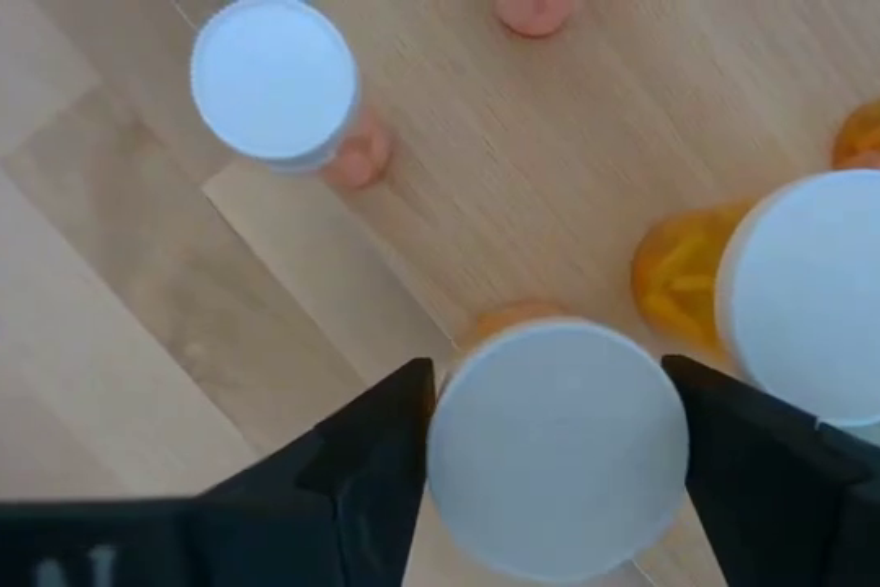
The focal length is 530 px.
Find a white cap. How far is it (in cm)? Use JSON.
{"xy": [559, 432], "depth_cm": 8.7}
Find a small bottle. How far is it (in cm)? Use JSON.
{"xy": [277, 95], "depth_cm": 8.5}
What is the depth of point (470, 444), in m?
0.087
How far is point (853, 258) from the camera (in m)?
0.087
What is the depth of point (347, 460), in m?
0.064
